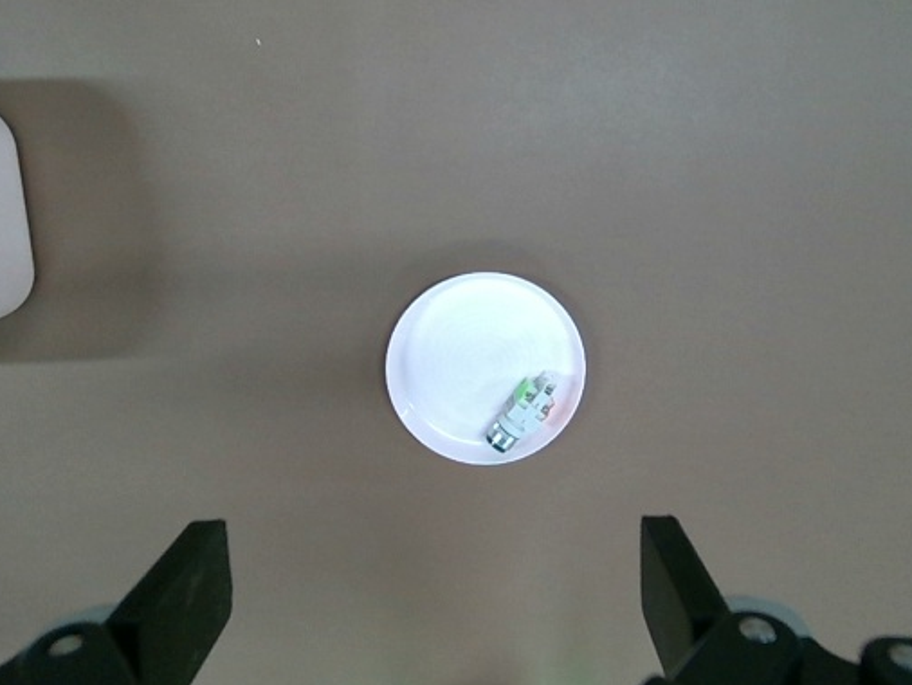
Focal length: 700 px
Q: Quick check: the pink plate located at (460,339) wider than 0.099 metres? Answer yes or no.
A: Yes
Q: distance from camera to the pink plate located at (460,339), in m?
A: 0.652 metres.
